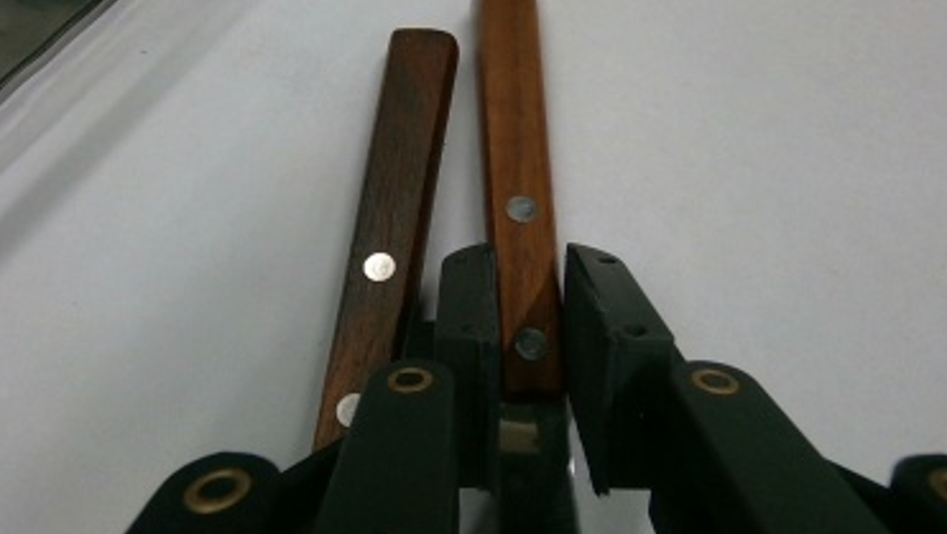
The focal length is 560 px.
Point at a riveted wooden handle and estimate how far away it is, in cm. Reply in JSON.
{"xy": [384, 272], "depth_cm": 10.6}
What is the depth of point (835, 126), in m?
0.13
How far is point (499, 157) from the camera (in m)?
0.10
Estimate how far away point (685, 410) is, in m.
0.06
